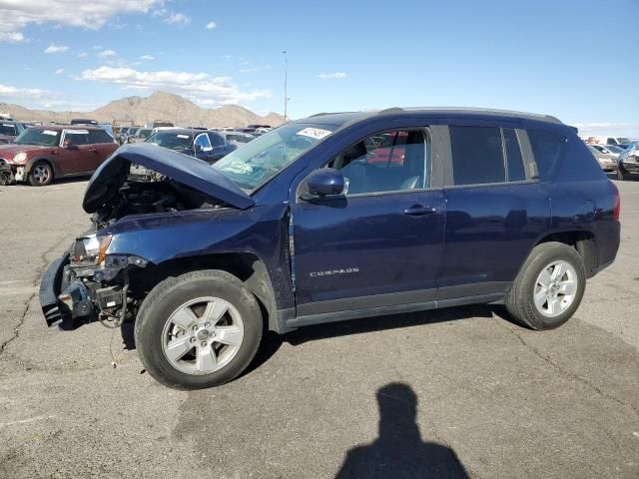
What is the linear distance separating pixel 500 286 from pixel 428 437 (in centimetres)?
178

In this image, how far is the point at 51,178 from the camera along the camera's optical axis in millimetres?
14250

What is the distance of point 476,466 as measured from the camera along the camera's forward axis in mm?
2643

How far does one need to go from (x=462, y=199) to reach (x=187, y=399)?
2.47 metres

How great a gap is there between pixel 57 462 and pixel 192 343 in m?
0.99

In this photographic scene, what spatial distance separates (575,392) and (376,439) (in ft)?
5.05

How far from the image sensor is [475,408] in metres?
3.19

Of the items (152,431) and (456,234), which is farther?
(456,234)

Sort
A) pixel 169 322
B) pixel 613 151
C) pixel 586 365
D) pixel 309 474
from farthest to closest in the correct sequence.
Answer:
pixel 613 151, pixel 586 365, pixel 169 322, pixel 309 474

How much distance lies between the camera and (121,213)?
13.1 feet

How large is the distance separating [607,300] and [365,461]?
3898 mm

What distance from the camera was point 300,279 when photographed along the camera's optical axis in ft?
11.3

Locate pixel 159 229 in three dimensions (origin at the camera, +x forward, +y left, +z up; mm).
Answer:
(3127, 1011, 66)

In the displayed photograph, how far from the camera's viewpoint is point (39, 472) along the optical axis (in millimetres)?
2512

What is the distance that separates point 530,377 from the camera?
3.61 meters

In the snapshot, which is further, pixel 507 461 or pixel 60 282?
pixel 60 282

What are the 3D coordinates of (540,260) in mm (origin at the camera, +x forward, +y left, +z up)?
(4227, -1886, -183)

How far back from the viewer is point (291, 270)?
3.43 m

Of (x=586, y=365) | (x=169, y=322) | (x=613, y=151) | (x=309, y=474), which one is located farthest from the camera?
(x=613, y=151)

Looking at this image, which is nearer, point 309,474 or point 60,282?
point 309,474

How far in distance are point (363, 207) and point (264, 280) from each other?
881mm

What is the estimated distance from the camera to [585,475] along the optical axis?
2.58m

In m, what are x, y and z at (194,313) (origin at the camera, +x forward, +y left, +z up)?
(3.29, 0.83, -0.49)
